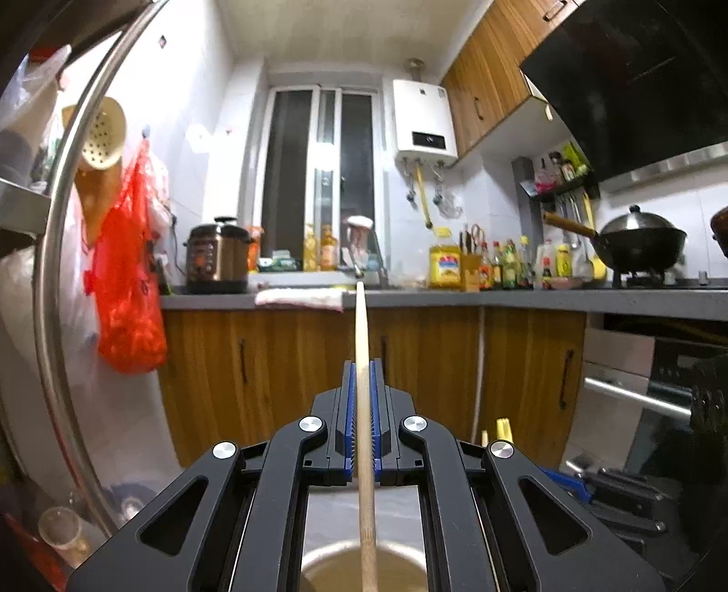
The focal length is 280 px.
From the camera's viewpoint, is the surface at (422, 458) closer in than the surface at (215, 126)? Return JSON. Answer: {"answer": true}
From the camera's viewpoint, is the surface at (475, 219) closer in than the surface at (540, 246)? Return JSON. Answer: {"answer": false}
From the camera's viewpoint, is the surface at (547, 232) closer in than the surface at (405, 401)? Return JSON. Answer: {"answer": false}
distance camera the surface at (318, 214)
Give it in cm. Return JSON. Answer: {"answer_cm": 156.3}
